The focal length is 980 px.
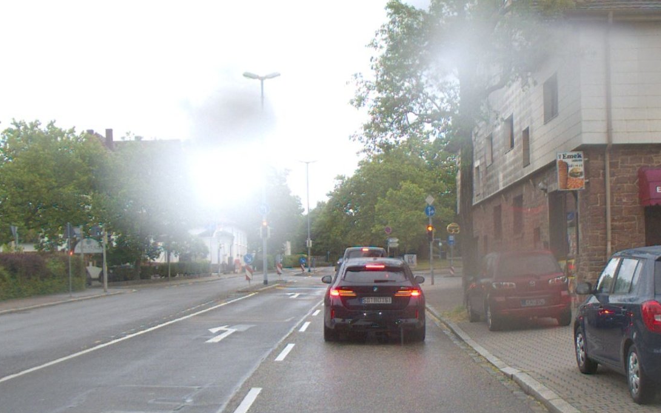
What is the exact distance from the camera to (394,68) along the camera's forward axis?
922 inches

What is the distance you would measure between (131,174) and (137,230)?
5.13 meters

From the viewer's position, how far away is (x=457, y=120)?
899 inches

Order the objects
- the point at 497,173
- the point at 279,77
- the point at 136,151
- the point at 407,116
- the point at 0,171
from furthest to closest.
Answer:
the point at 136,151
the point at 0,171
the point at 279,77
the point at 497,173
the point at 407,116

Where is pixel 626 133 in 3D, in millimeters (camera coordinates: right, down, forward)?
(7048, -1664, 23128)

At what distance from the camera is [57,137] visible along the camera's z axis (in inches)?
2996

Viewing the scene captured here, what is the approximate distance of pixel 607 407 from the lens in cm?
907

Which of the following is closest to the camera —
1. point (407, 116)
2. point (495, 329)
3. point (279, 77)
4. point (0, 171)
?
point (495, 329)

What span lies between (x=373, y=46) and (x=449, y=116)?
255 centimetres

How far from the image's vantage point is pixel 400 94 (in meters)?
24.7

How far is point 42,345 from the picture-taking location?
17878mm

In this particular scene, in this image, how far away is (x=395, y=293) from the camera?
56.5ft

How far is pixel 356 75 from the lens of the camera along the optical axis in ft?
82.4

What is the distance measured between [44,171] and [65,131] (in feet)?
13.8

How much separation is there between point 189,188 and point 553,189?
5229 cm

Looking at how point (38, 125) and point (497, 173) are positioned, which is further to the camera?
point (38, 125)

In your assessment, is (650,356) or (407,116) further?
(407,116)

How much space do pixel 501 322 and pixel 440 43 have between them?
6432 mm

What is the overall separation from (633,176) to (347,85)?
7410 mm

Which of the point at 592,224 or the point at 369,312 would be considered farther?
the point at 592,224

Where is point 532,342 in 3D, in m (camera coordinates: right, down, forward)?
(3.49, 2.23, 16.64)

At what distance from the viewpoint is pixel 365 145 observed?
1049 inches

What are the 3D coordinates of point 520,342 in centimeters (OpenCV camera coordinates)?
(331, 227, 1689)
